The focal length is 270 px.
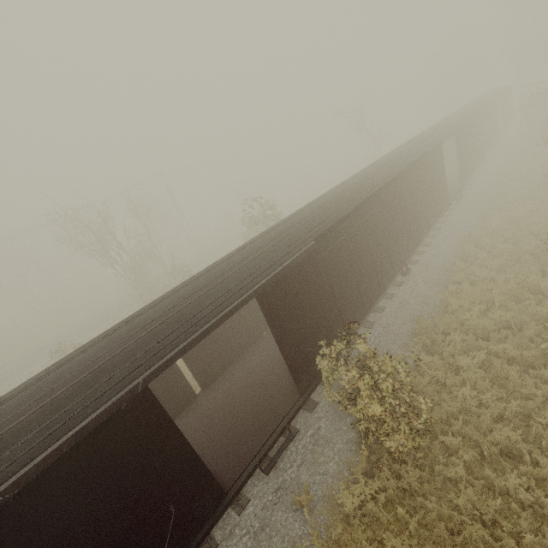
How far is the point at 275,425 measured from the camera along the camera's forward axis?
6992mm

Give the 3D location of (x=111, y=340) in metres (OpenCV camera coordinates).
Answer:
(-3.45, 1.41, 5.83)

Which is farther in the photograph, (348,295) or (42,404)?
(348,295)

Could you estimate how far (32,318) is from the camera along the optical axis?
3431 cm

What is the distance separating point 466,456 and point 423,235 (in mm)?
9796

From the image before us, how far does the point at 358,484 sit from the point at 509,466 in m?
3.31

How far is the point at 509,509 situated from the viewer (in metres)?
5.55

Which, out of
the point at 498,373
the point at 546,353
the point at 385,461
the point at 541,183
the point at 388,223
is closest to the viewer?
the point at 385,461

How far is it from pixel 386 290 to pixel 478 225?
8085mm

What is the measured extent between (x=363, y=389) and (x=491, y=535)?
3790 millimetres

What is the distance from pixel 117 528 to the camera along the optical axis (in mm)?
4449

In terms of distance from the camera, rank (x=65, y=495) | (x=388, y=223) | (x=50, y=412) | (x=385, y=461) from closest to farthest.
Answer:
1. (x=65, y=495)
2. (x=50, y=412)
3. (x=385, y=461)
4. (x=388, y=223)

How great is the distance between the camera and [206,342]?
927 centimetres

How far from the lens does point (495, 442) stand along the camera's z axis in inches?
248

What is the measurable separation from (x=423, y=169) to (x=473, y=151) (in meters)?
10.4

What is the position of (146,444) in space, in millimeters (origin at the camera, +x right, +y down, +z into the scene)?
(-2195, 2949, 4730)

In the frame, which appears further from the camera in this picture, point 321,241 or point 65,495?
point 321,241

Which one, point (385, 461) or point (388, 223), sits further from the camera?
point (388, 223)

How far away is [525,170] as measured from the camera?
20516mm
